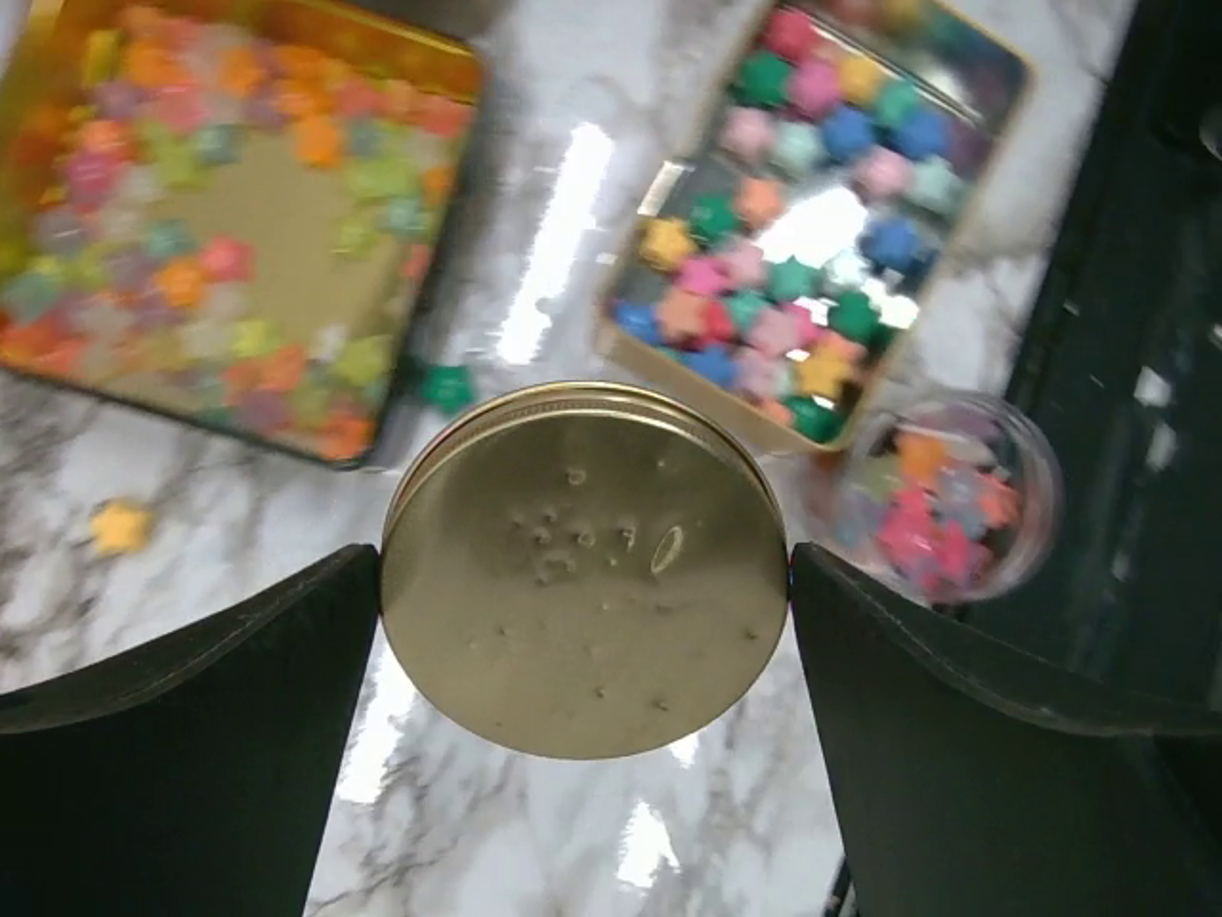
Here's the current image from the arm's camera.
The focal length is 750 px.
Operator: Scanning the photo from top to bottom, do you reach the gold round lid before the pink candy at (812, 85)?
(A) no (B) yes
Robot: (A) no
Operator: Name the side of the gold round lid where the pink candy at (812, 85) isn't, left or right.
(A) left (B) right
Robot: (A) left
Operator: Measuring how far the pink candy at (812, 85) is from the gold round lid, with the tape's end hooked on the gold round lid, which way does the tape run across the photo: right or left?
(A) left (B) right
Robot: (B) right
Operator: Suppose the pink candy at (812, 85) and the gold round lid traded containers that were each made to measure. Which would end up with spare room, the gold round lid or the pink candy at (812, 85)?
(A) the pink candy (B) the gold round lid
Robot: (A) the pink candy
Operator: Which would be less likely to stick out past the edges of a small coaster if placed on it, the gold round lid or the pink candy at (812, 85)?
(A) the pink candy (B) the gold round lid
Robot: (A) the pink candy
